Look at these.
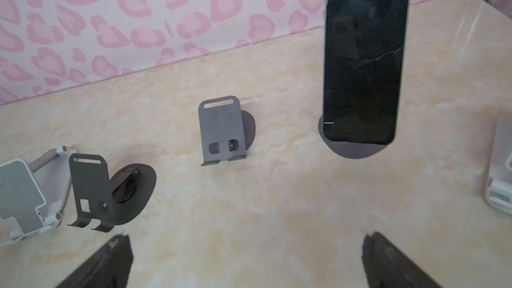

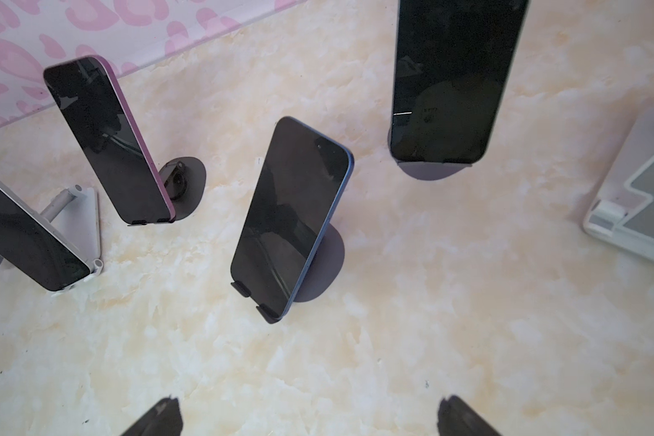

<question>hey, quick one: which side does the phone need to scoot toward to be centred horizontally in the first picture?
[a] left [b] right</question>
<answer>a</answer>
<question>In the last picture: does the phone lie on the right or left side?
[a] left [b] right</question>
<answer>a</answer>
